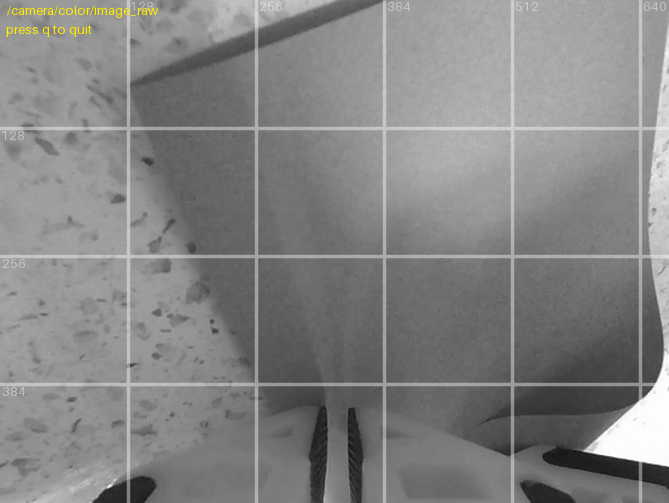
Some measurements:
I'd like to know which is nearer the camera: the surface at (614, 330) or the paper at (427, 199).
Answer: paper at (427, 199)
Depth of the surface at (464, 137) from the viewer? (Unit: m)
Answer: 0.079
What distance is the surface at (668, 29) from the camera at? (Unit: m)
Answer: 0.092
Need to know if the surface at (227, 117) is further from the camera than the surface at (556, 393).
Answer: no
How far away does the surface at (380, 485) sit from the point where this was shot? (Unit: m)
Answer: 0.062
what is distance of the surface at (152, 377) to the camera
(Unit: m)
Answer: 0.072
